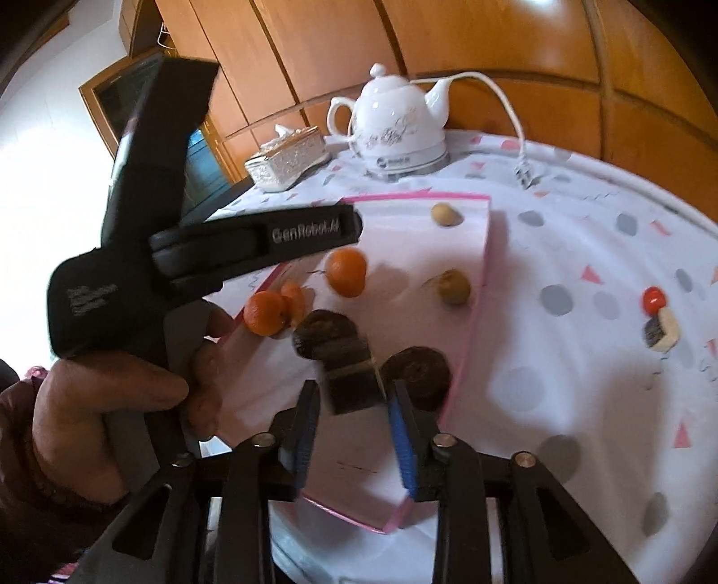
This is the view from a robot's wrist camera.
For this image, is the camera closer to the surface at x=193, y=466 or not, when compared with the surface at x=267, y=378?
Yes.

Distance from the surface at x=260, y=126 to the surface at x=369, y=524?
As the crow flies, the surface at x=369, y=524 to the surface at x=260, y=126 is 1.14 m.

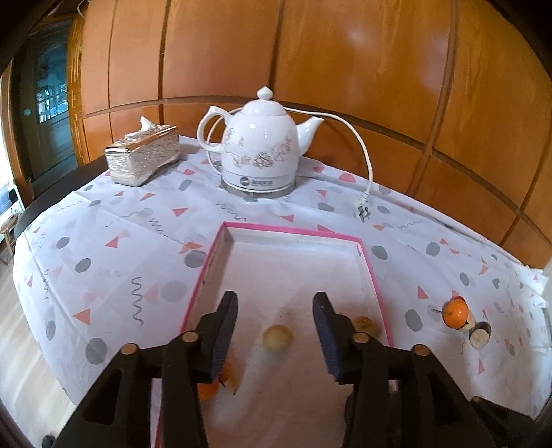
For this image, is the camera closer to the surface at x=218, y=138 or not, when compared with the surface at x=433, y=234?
No.

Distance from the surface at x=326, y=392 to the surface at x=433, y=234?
As the crow flies, the surface at x=433, y=234 to the surface at x=326, y=392 is 0.40 m.

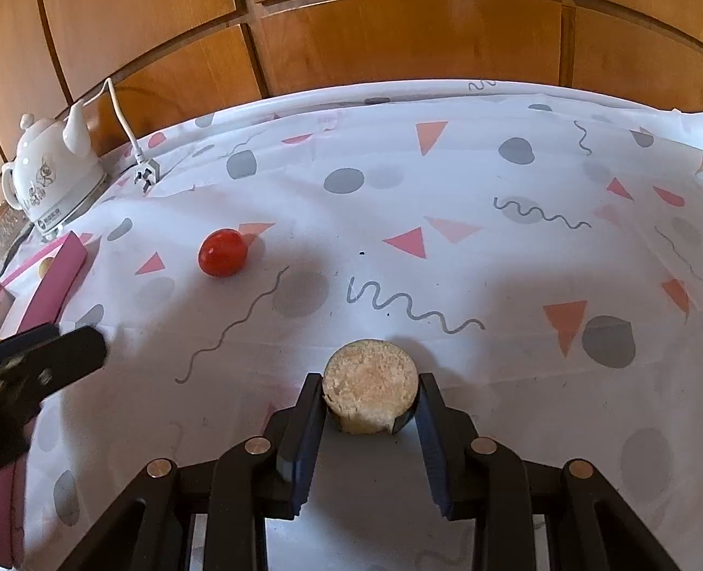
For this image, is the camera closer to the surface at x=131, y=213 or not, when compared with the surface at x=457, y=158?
No.

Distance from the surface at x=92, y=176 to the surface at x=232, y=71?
As the crow flies, the surface at x=232, y=71 to the surface at x=92, y=176 is 0.26 m.

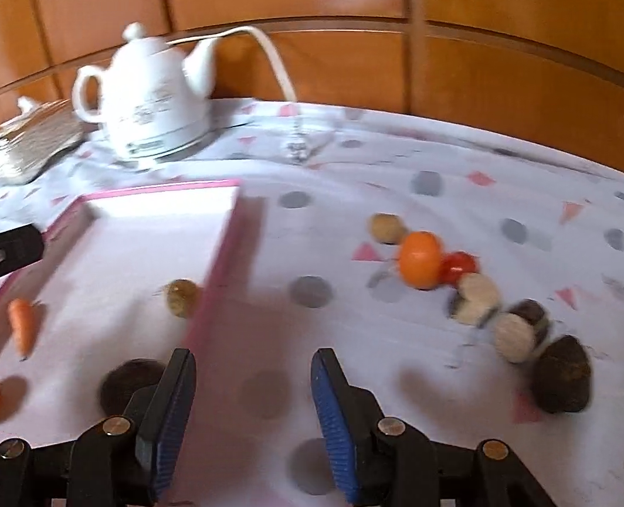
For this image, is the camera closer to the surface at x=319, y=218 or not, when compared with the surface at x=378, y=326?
No.

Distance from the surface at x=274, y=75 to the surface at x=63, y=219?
As the crow flies, the surface at x=63, y=219 to the surface at x=274, y=75 is 0.36 m.

